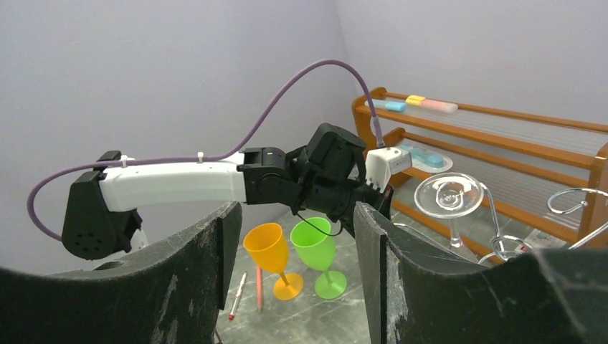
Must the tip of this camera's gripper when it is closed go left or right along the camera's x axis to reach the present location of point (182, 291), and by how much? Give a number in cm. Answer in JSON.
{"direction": "left", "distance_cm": 2.7}

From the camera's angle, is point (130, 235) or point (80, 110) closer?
point (130, 235)

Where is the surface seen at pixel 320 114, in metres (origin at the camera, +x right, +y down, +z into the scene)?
(0.035, -0.176, 0.975)

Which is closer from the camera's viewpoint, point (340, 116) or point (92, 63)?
point (92, 63)

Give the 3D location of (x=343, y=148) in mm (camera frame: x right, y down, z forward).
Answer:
(45, -29, 417)

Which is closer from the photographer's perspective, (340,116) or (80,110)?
(80,110)

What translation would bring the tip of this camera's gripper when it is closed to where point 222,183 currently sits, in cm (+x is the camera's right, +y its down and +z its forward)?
(-10.7, -0.1, 25.4)

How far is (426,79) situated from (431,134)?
0.451 feet

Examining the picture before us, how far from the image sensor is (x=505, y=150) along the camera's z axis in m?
0.654

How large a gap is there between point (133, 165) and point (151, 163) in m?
0.024

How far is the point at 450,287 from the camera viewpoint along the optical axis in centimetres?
4.7

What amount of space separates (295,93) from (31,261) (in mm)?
737

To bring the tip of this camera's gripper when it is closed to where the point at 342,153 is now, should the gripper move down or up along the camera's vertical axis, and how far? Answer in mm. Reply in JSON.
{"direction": "up", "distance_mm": 42}

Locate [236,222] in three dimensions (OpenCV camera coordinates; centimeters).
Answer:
(-3.2, 2.3, 13.8)

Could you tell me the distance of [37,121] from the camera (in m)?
0.606

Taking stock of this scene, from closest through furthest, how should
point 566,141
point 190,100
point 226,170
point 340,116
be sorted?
point 226,170 → point 566,141 → point 190,100 → point 340,116

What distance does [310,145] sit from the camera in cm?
42.9

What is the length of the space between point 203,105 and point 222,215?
28.05 inches

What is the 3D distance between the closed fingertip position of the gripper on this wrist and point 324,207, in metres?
0.299

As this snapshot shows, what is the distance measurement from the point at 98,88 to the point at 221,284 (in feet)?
2.306

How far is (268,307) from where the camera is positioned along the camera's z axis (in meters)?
0.696

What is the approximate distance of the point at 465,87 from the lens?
70.0cm

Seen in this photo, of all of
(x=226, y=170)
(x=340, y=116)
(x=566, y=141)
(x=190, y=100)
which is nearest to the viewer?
(x=226, y=170)

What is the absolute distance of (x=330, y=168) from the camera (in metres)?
0.424

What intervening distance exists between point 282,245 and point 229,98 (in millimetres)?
405

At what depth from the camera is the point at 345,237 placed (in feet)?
2.669

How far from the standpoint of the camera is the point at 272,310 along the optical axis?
0.686 metres
